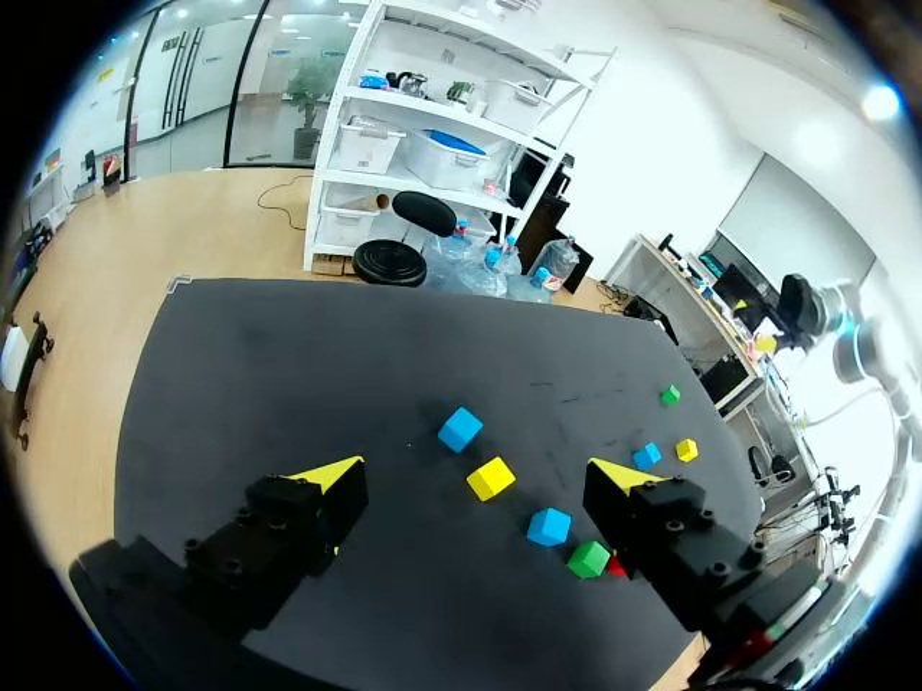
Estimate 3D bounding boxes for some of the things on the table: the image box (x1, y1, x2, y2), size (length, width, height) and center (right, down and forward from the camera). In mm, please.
blue cube: [527, 508, 570, 547], [37, 33, 30], [83, 184, 255] mm
yellow cube: [467, 456, 516, 501], [32, 30, 29], [26, 132, 274] mm
blue cube: [438, 407, 484, 452], [32, 30, 30], [-4, 89, 300] mm

